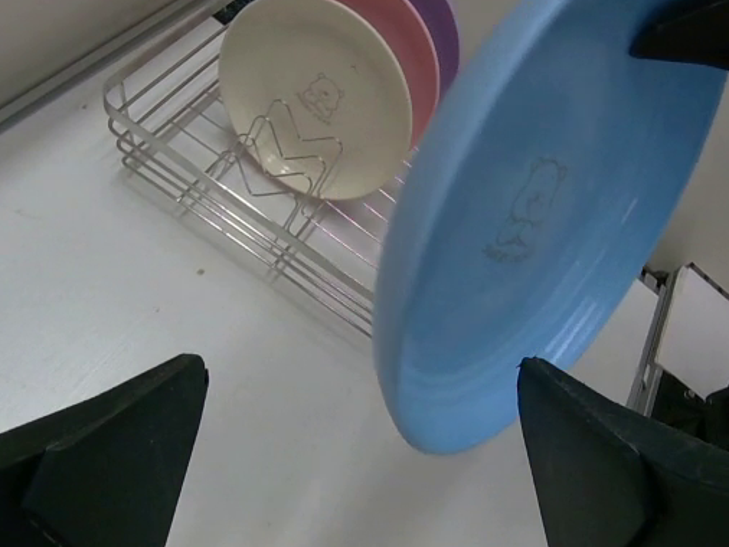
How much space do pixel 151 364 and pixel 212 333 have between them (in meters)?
0.060

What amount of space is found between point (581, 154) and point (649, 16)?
0.053 metres

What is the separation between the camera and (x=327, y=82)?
538 millimetres

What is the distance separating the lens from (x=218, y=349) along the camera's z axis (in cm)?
51.3

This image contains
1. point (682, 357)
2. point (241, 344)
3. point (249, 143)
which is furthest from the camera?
point (682, 357)

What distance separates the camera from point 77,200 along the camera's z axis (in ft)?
1.723

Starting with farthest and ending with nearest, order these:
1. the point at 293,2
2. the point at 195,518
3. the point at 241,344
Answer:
the point at 241,344, the point at 293,2, the point at 195,518

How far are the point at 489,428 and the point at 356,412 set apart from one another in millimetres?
313

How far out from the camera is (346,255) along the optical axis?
611mm

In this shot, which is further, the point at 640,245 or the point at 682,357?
the point at 682,357

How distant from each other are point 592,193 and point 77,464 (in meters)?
0.229

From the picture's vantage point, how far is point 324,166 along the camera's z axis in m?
0.583

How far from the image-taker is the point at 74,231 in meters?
0.512

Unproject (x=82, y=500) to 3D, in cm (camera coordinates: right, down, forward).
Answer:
(-4.6, 3.7, 9.1)

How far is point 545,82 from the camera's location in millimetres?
192

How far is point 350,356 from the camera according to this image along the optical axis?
56.1cm

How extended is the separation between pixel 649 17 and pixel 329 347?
1.351 feet

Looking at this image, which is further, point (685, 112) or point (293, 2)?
point (293, 2)

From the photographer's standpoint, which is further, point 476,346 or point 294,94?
point 294,94

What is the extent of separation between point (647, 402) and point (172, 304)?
563mm

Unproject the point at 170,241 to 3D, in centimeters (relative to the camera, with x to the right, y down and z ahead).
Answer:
(-18.3, -3.0, 54.2)

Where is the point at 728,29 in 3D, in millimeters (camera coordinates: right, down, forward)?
(129, -87, 201)

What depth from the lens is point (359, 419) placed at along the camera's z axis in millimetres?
535
